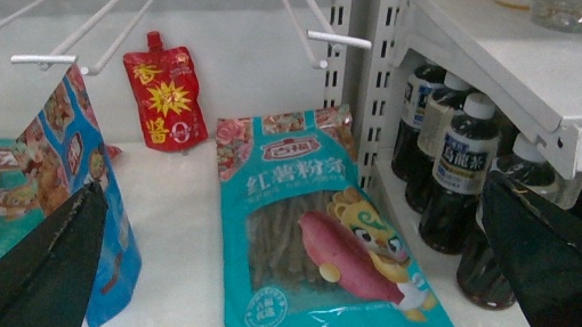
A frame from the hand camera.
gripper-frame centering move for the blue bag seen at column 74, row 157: 0.159 meters left, 0.175 meters down
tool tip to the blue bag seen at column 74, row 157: 0.338 meters
